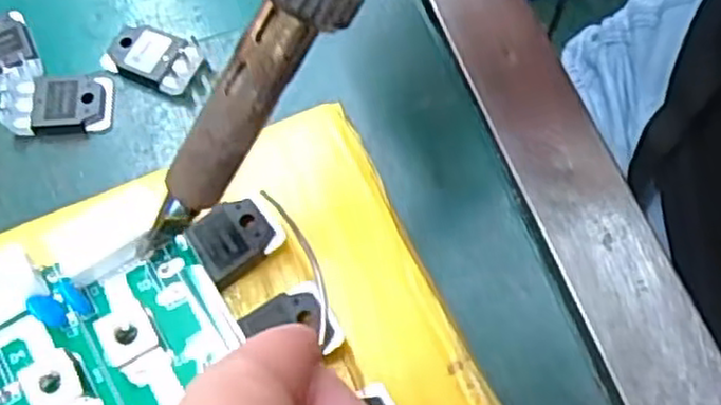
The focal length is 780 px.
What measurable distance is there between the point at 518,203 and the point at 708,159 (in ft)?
0.528

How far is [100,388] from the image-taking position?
0.154 meters

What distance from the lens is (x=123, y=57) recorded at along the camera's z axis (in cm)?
21.2

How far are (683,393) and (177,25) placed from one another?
163 millimetres

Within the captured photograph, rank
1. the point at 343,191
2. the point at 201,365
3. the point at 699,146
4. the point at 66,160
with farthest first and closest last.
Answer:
1. the point at 699,146
2. the point at 66,160
3. the point at 343,191
4. the point at 201,365

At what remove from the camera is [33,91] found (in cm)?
20.7

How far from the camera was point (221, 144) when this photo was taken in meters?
0.145

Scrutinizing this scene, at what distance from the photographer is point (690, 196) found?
0.326 meters

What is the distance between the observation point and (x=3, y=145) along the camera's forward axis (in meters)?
0.204

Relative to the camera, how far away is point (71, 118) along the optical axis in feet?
0.664

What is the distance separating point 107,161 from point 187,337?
6.7 cm

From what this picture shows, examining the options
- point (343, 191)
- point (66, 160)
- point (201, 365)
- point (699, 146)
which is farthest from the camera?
point (699, 146)

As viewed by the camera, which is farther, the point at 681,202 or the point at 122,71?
the point at 681,202

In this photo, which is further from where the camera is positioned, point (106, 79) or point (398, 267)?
point (106, 79)

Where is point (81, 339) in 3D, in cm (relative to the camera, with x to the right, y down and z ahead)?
(-5.7, 2.8, 15.8)

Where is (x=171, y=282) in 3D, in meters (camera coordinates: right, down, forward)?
(-0.040, 0.017, 0.163)

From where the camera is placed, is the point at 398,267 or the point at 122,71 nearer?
the point at 398,267

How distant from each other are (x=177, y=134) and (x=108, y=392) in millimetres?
76

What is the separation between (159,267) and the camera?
165mm

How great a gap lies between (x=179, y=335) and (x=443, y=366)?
5.5cm

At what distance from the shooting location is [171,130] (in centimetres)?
20.6

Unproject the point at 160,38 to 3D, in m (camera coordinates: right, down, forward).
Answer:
(-0.054, -0.044, 0.211)
